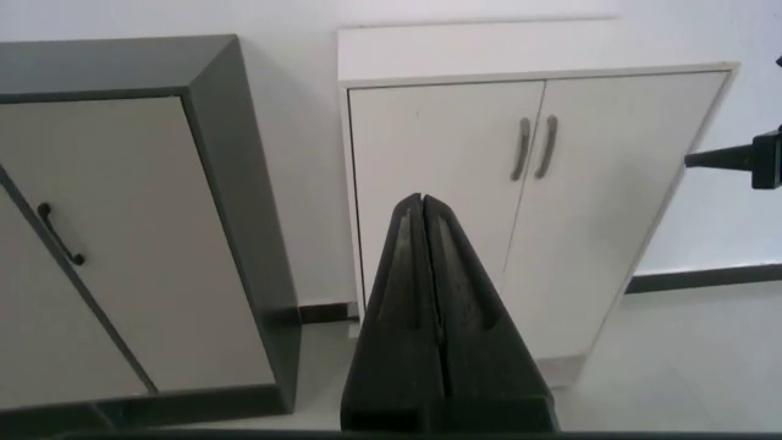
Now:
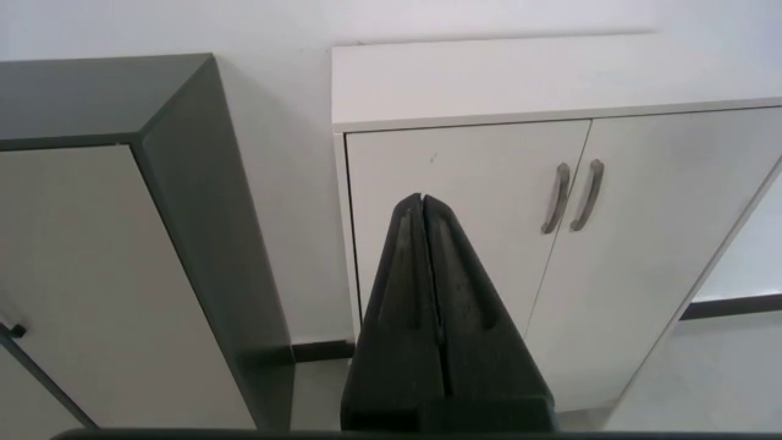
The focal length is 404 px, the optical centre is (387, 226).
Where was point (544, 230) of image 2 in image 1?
[511, 177]
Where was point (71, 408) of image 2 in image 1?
[116, 340]
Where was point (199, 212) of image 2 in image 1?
[228, 162]
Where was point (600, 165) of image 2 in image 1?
[554, 120]
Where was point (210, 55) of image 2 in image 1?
[235, 36]
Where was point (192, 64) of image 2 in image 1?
[220, 41]
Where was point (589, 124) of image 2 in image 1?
[544, 84]
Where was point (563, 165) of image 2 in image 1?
[525, 119]
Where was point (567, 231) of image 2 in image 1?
[532, 179]
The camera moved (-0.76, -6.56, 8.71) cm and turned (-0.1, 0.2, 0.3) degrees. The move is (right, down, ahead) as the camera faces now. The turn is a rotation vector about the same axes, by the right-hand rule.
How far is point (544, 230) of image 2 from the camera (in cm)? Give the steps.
In image 1: (511, 177)
Lens distortion: small
With the camera's turn undone = (511, 177) rotated by (0.1, -0.2, -0.3) degrees = (509, 176)
Parallax in y = 176 - 230 = -54 px
Pixels from centre = 176 - 226 = -50 px
Depth = (focal length × move down - pixels from centre × move ahead) / parallax = (404 × (-6.56) - (-50) × 8.71) / (-54) = (-2650.24 - (-435.5)) / (-54) = -2214.74 / (-54) = 41.0 cm
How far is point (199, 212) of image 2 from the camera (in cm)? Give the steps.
In image 1: (228, 162)
Lens distortion: small
With the camera's turn undone = (228, 162) rotated by (0.1, -0.2, -0.3) degrees = (226, 162)
Parallax in y = 162 - 212 = -50 px
Pixels from centre = 162 - 226 = -64 px
Depth = (focal length × move down - pixels from centre × move ahead) / parallax = (404 × (-6.56) - (-64) × 8.71) / (-50) = (-2650.24 - (-557.44)) / (-50) = -2092.8 / (-50) = 41.9 cm
